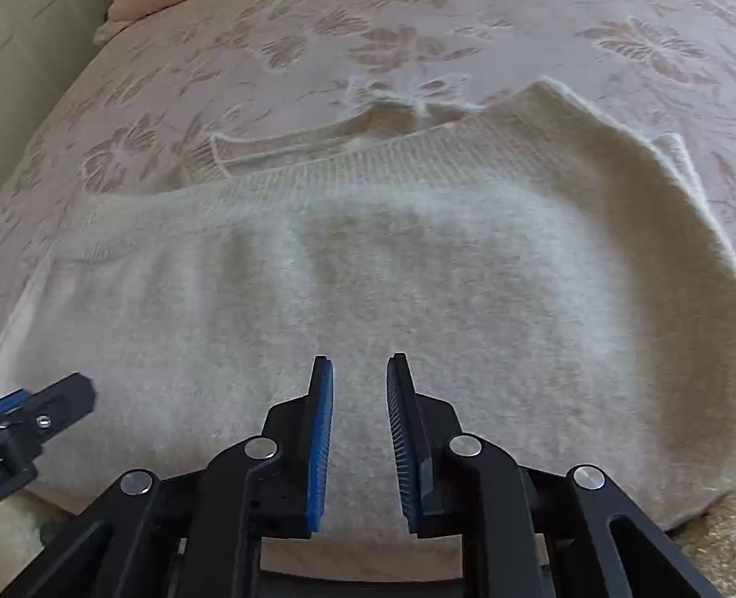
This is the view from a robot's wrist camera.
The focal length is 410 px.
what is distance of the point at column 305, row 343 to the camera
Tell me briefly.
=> Approximately 17.9 centimetres.
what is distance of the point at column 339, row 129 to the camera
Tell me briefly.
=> Approximately 28.6 centimetres.
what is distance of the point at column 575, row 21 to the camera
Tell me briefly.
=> Approximately 31.2 centimetres.
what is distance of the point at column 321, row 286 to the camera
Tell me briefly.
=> Approximately 19.1 centimetres.
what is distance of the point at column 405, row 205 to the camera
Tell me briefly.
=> Approximately 19.9 centimetres.
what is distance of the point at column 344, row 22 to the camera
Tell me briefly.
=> Approximately 40.4 centimetres.
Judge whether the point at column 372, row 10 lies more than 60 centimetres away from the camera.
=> No
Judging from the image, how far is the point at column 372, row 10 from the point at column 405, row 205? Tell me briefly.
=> It comes to 36.7 centimetres.
